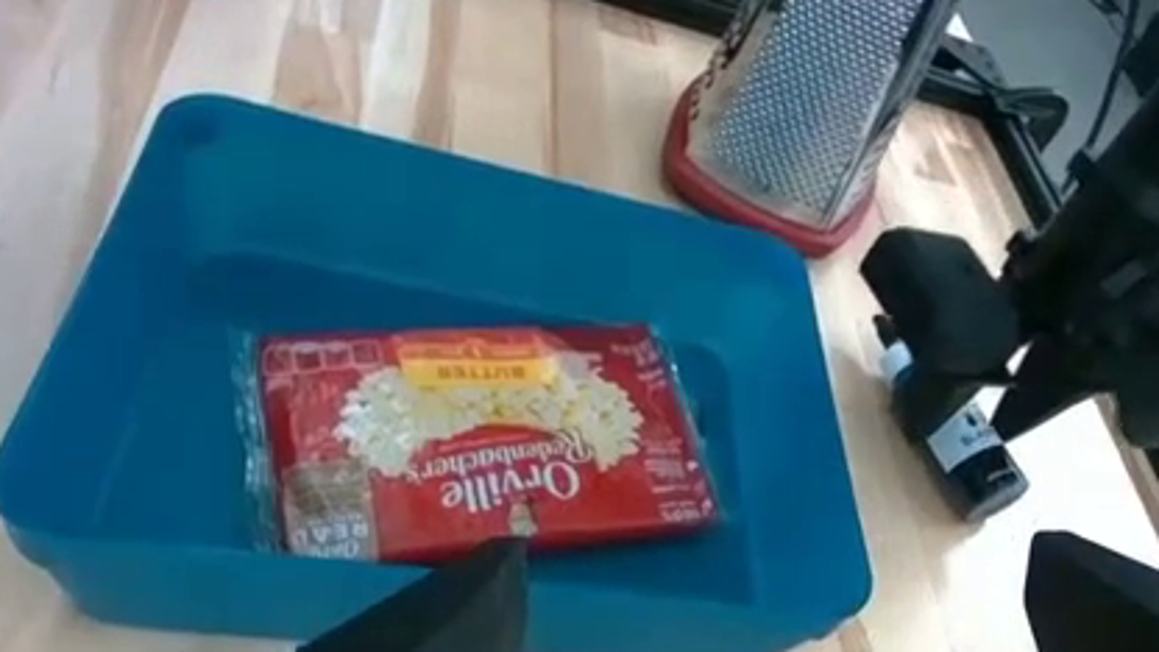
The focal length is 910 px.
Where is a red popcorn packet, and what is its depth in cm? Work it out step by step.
Pixel: (444, 438)
Edges: (253, 453), (695, 435)
Size in the image = sqrt((695 - 253)^2 + (453 - 435)^2) = 442 px
Physical size: about 16.6 cm
Distance from the camera = focal length * physical size / size in the image = 910 * 16.6 / 442 = 34.2 cm
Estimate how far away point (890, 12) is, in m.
0.41
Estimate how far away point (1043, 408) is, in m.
0.43
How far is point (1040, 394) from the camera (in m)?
0.43
